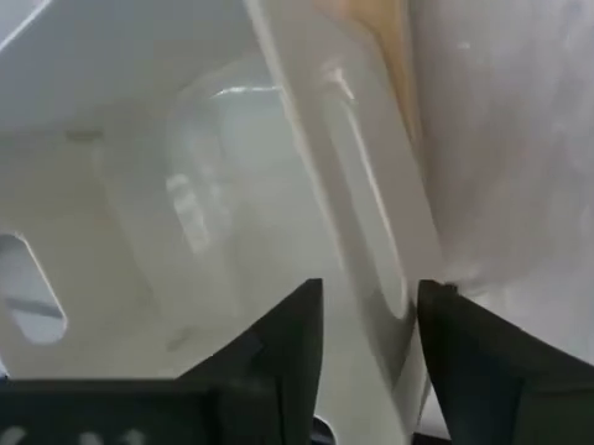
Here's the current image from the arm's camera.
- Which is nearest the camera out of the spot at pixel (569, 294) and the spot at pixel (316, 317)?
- The spot at pixel (316, 317)
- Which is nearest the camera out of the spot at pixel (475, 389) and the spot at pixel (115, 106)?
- The spot at pixel (475, 389)
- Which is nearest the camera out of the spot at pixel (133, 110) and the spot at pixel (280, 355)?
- The spot at pixel (280, 355)
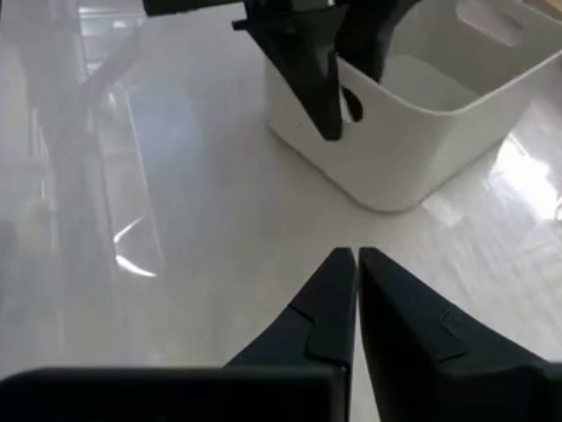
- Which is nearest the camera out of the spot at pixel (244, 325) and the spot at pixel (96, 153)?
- The spot at pixel (244, 325)
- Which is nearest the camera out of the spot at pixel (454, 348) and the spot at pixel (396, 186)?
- The spot at pixel (454, 348)
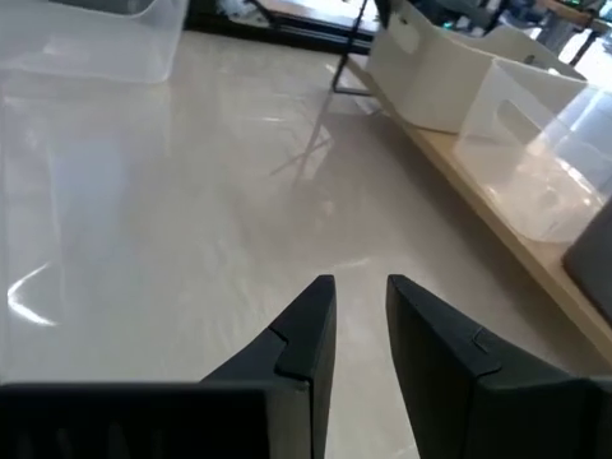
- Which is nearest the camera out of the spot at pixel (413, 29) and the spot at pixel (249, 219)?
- The spot at pixel (249, 219)
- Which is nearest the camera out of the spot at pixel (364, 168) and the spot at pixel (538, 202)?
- The spot at pixel (538, 202)
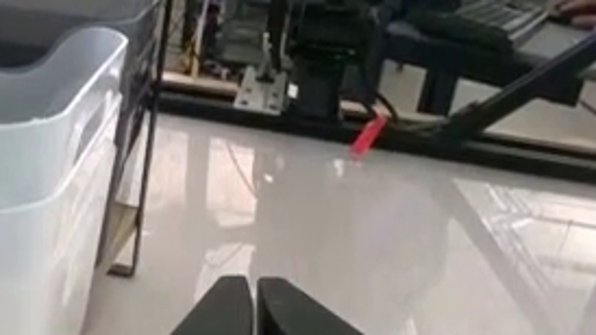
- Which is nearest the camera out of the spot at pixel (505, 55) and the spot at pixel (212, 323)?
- The spot at pixel (212, 323)
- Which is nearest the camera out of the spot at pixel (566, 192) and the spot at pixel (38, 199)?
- The spot at pixel (38, 199)
